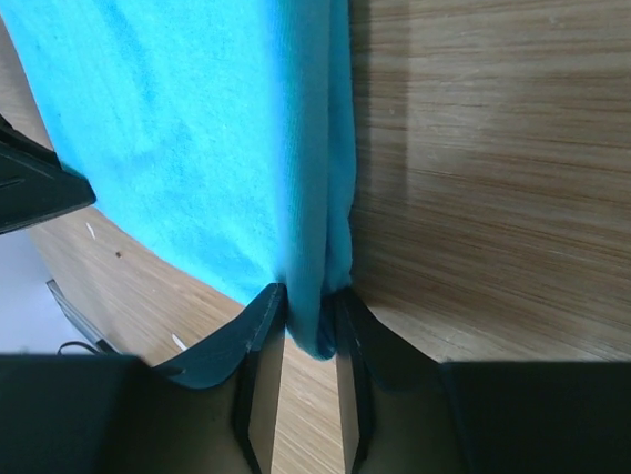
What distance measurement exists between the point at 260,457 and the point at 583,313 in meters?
0.08

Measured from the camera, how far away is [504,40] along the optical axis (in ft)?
0.26

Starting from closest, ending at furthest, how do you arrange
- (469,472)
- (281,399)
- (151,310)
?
(469,472) < (281,399) < (151,310)

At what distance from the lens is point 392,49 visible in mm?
95

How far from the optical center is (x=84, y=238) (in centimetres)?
39.0

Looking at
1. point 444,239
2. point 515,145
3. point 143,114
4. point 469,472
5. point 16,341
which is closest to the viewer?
point 469,472

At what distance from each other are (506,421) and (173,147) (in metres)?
0.15

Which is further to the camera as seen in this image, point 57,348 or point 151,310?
point 57,348

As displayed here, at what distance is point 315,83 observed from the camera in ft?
0.33

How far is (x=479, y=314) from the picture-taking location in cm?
11.4

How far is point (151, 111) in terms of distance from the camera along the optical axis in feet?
0.53

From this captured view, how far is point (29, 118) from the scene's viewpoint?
326 millimetres

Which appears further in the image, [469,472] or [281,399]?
[281,399]

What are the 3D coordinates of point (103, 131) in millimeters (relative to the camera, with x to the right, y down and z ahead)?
(-97, -48, 199)

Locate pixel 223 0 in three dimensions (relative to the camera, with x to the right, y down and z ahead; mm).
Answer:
(-24, -62, 113)

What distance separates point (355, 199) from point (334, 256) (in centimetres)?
1.8

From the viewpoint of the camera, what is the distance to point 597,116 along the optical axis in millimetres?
75

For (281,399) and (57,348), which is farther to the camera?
(57,348)

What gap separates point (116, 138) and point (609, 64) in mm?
184

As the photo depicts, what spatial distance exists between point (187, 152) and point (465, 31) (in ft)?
0.35

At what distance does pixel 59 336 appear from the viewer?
787 mm

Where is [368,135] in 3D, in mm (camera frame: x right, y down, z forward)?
(14, -26, 111)

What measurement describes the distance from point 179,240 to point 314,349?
8.1 centimetres
